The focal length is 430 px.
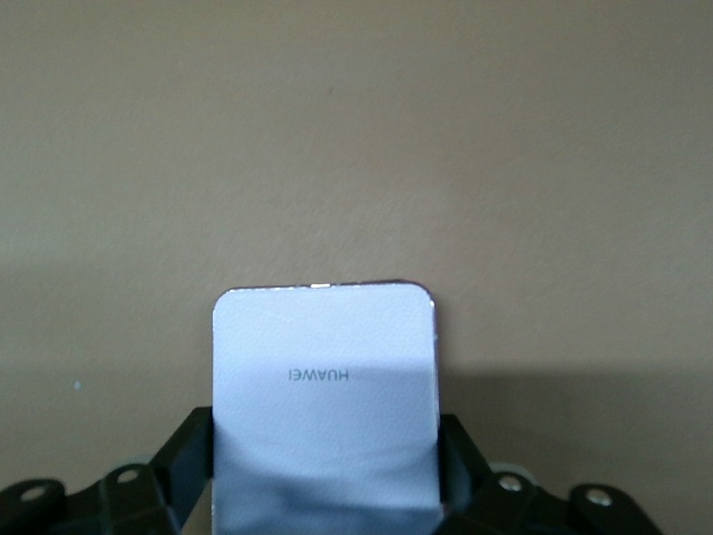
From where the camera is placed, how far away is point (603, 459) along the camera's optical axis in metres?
0.141

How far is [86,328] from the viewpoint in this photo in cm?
17.1

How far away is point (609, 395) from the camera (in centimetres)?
14.4

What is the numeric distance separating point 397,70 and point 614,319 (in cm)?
12.2

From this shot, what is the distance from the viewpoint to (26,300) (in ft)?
0.576

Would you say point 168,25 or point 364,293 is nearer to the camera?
point 364,293

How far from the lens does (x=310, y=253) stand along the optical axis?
163 millimetres

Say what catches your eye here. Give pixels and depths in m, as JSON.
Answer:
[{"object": "phone", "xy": [323, 368], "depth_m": 0.137}]

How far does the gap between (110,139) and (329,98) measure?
9.4 centimetres

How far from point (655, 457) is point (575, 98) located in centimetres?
12.7

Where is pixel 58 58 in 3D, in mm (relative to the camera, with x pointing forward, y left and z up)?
(190, 133, 94)

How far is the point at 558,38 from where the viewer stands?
162 mm

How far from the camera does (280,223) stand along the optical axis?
166mm

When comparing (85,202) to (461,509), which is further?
(85,202)

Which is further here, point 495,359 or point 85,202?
point 85,202

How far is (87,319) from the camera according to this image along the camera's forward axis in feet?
0.561

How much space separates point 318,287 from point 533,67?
0.116 meters

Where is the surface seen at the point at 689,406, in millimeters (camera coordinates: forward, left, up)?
(140, -108, -45)
